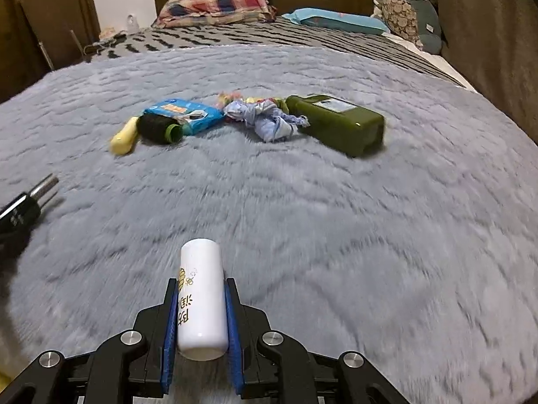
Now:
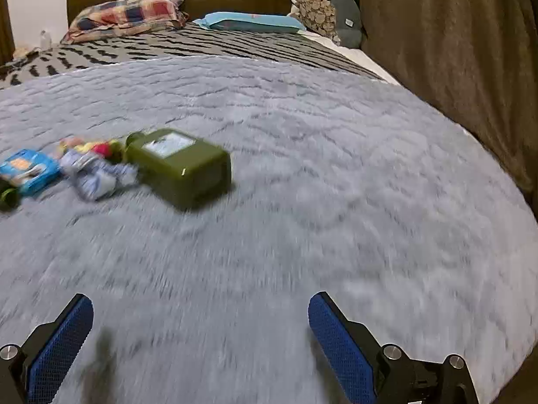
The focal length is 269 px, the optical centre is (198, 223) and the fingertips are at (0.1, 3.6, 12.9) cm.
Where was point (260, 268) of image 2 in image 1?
[419, 203]
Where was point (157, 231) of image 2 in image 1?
[338, 168]
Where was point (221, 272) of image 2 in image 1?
[395, 201]
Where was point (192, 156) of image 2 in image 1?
[360, 115]
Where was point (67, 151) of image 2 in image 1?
[231, 101]
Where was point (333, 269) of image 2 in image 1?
[462, 213]
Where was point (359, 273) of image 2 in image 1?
[477, 221]
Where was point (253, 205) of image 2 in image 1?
[402, 161]
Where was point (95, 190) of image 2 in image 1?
[274, 131]
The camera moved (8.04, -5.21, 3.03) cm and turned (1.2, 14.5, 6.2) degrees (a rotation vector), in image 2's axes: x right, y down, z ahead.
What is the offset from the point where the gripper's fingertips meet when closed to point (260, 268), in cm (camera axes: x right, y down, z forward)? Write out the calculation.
Match in image 1: (419, 203)
Lens distortion: too large to triangulate
Depth by eye ≈ 15.0 cm
Right of the camera ≈ 3.6 cm
Down from the camera ≈ 2.6 cm
From the fingertips = (right, down, depth) - fingertips = (3.6, 2.6, 15.0) - (0.1, 3.6, 12.9) = (3.5, -1.0, 2.1) cm
Between the fingers? no
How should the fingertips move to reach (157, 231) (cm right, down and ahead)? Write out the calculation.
Match in image 1: (338, 168)
Lens distortion: too large to triangulate
Depth by eye ≈ 17.2 cm
Right of the camera = (x - centre x) * depth / focal length = (157 - 198) * 17.2 / 269 = -2.6 cm
Down from the camera = (y - centre y) * depth / focal length = (231 - 223) * 17.2 / 269 = 0.5 cm
From the fingertips = (right, down, depth) - fingertips = (-2.6, 0.5, 17.2) - (0.1, 3.6, 12.9) = (-2.7, -3.1, 4.3) cm
Between the fingers? no
